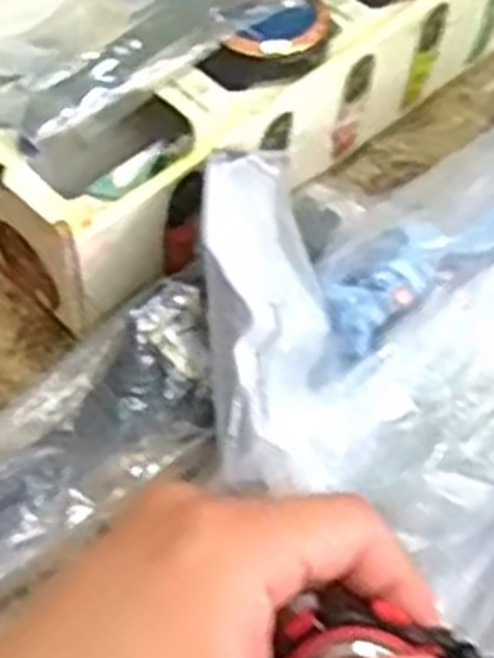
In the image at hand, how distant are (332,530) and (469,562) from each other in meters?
0.07

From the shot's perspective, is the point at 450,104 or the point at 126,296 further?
the point at 450,104

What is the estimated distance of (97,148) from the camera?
393mm

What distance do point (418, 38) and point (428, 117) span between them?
0.05 m

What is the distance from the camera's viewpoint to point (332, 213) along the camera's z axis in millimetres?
435

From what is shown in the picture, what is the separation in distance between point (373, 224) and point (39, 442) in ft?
0.47

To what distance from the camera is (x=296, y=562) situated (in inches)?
11.38

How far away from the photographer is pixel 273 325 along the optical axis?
34.8cm

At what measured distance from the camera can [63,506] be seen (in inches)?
14.23

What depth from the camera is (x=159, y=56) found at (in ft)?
1.28

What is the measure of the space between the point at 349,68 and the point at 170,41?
0.07 m

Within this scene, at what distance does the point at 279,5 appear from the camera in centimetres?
41.5

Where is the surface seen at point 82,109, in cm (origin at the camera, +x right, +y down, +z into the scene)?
(-5.8, -7.8, 38.5)

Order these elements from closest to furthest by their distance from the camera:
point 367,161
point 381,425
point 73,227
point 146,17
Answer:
point 381,425 → point 73,227 → point 146,17 → point 367,161

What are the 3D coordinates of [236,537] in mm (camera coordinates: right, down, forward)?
(-3, 52, 282)

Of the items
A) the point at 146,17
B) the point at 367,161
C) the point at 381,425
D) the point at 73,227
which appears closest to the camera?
the point at 381,425

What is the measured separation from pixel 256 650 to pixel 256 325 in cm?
10.2

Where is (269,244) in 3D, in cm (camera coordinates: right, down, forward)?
(0.8, -2.8, 36.7)

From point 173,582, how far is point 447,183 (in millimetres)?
210

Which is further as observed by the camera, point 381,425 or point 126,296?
point 126,296

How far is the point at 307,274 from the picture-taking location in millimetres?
379

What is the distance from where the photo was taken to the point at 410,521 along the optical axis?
1.080ft

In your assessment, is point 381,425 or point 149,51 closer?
point 381,425
